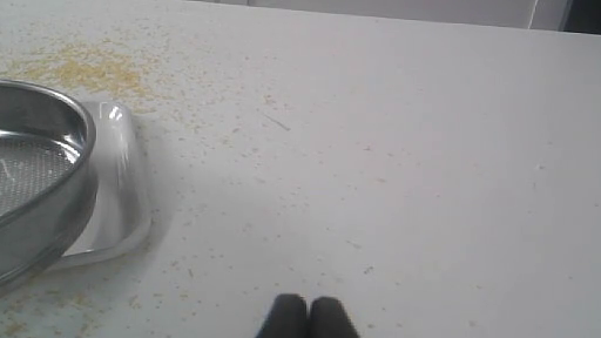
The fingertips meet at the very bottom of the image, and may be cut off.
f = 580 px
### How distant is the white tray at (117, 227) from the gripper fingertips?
roughly 0.285 m

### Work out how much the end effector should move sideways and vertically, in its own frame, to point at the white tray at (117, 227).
left 0.120 m, down 0.088 m

